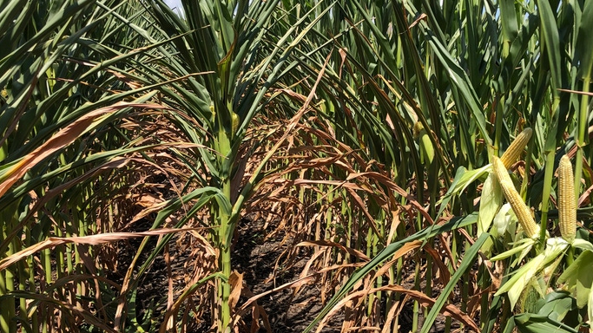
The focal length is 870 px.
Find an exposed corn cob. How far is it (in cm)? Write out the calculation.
Location: (566, 200)
Opposite edges: (564, 156), (569, 241)
Size in the image = sqrt((569 - 564)**2 + (241 - 156)**2) = 85 px
Real size ~ 17.6 cm
Distance = focal length * real size / size in the image = 870 * 17.6 / 85 = 180.1 cm
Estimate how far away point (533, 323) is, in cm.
189.7
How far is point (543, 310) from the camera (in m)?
1.888
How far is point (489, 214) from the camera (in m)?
2.022
